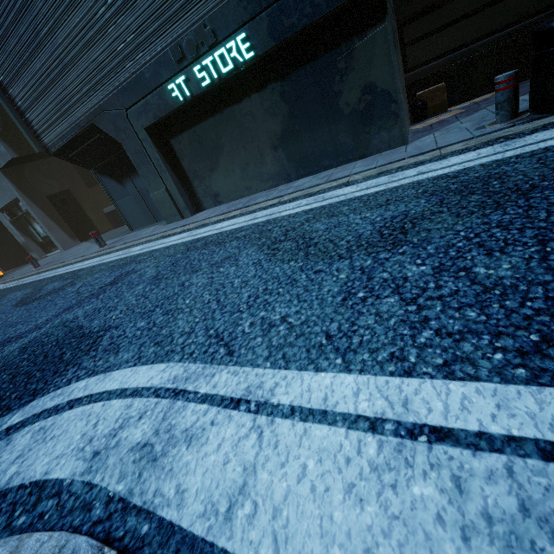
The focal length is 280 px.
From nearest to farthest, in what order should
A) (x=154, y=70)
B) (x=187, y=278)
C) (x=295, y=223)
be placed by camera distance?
(x=187, y=278)
(x=295, y=223)
(x=154, y=70)

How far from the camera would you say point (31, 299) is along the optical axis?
6.00 metres

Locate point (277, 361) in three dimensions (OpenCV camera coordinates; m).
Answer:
(0.00, 0.47, 1.54)

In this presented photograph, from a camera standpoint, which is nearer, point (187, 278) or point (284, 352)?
point (284, 352)

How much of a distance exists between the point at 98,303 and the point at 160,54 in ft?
15.7

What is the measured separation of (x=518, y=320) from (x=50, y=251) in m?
18.8

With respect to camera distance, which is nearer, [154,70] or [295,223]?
[295,223]

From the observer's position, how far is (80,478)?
4.53 ft

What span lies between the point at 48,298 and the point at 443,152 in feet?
23.8

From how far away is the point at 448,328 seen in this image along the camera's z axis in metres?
1.30

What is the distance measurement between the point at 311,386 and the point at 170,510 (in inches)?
29.2

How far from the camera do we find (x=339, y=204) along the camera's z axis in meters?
3.52

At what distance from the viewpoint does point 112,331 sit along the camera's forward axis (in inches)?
110

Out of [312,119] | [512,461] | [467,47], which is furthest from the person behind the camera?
[467,47]

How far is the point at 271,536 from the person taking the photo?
0.90m

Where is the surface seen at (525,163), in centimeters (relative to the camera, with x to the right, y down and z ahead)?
(224, -103, 250)

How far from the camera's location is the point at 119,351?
2375 millimetres

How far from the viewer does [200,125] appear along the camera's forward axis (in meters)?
6.00

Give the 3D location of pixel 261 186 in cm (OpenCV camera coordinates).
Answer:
(-34, -204, 625)

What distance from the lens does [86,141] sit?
7.47 metres

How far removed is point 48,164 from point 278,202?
14422 mm

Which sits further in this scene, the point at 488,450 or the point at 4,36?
the point at 4,36

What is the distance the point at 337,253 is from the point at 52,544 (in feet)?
7.53
